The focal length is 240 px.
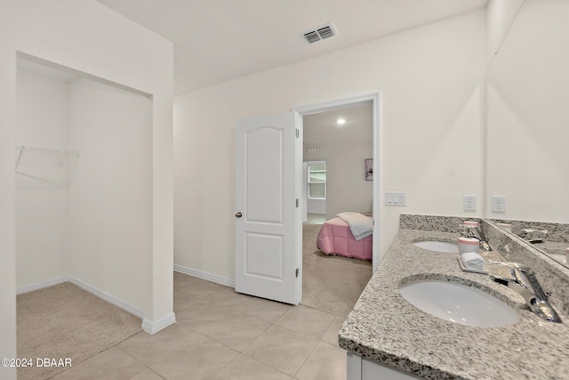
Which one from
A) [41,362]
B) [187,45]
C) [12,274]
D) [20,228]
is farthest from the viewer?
[20,228]

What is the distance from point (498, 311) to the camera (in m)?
0.80

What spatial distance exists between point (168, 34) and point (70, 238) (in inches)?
112

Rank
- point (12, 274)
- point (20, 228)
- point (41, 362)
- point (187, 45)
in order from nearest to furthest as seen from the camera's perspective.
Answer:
1. point (12, 274)
2. point (41, 362)
3. point (187, 45)
4. point (20, 228)

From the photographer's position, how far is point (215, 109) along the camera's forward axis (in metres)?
3.10

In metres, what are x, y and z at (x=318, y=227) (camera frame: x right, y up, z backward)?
(1.01, -1.10, -7.05)

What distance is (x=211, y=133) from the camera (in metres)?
3.13

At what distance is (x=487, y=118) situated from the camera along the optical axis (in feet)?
5.56

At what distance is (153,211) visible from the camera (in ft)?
6.70

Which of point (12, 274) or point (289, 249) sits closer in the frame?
point (12, 274)

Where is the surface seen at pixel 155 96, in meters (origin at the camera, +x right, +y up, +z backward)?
(-1.10, 0.80, -2.05)

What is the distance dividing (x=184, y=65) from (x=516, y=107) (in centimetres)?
286

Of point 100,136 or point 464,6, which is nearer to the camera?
point 464,6

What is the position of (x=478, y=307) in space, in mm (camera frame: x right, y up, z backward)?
(704, -425, -868)

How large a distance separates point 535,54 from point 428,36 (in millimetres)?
1231

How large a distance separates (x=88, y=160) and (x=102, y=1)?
182 centimetres

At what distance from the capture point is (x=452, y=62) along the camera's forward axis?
189 centimetres

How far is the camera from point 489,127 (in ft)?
5.47

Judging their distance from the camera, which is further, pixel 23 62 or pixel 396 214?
pixel 23 62

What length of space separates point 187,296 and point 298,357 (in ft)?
5.00

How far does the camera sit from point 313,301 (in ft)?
8.39

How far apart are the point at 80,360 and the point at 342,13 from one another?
10.4 ft

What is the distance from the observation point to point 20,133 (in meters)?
2.77
